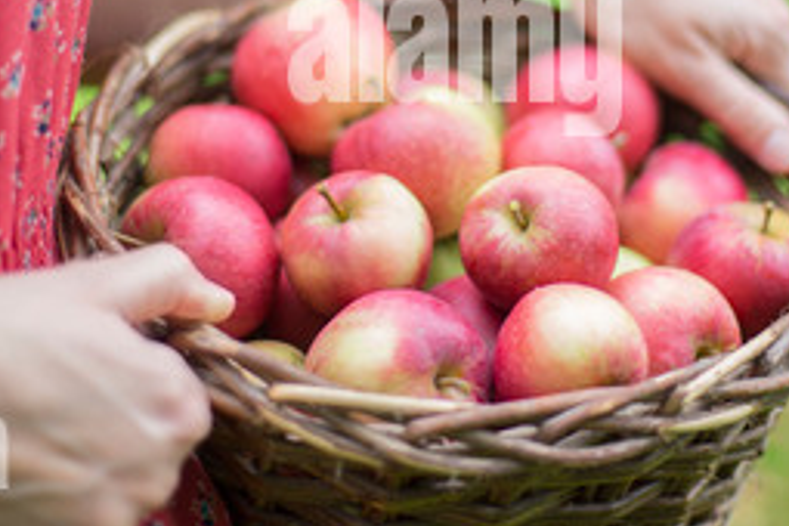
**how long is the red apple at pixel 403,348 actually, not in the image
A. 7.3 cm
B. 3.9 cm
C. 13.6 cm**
A.

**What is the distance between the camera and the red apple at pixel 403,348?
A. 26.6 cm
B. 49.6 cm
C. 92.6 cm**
C.

